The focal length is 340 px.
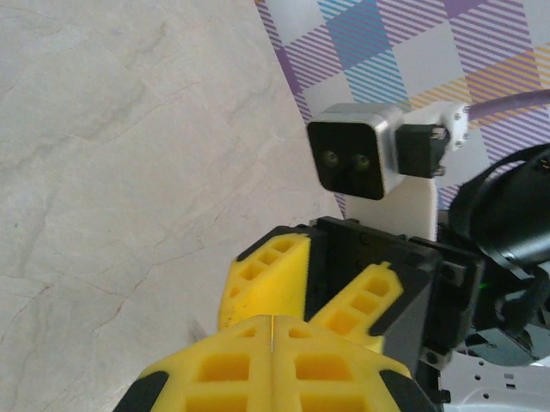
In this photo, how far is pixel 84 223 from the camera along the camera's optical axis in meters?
0.251

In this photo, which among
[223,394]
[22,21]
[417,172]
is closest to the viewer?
[223,394]

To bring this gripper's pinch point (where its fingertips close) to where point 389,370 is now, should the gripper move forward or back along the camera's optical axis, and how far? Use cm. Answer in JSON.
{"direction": "back", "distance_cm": 3.0}

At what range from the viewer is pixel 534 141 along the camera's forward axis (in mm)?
524

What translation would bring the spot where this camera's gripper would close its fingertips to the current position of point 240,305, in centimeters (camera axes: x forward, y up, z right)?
(4.7, -0.6, -1.3)

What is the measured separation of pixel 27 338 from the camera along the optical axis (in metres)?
0.207

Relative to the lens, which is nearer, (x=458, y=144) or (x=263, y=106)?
(x=458, y=144)

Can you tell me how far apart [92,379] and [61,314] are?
5.1 centimetres

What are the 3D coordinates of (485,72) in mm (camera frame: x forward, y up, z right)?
(518, 209, 334)

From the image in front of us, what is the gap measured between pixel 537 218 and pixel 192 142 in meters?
0.302

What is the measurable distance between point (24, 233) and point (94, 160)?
0.077 meters

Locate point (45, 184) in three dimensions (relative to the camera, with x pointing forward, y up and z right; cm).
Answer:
(23.5, 1.6, -15.8)

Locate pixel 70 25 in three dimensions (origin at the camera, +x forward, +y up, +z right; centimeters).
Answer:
(27.8, 15.2, -16.6)

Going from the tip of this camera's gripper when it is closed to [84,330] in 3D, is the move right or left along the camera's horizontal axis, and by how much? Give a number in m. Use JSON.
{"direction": "left", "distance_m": 0.131}

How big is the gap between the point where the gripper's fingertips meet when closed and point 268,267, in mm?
64

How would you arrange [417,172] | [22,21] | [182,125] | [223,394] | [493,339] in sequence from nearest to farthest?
[223,394]
[417,172]
[493,339]
[22,21]
[182,125]

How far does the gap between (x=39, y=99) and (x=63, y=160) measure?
1.85 inches

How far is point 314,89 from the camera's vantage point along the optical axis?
2.119 feet

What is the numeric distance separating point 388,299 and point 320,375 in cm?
6.5

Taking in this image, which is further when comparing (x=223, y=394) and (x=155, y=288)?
(x=155, y=288)

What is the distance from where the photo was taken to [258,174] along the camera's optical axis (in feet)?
1.476

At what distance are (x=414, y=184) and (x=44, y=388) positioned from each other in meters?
0.248

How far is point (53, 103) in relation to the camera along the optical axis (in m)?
0.252

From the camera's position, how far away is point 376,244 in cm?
16.6

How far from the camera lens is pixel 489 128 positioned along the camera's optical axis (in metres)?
0.544

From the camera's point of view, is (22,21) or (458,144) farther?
(22,21)

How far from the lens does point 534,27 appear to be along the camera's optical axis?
0.472m
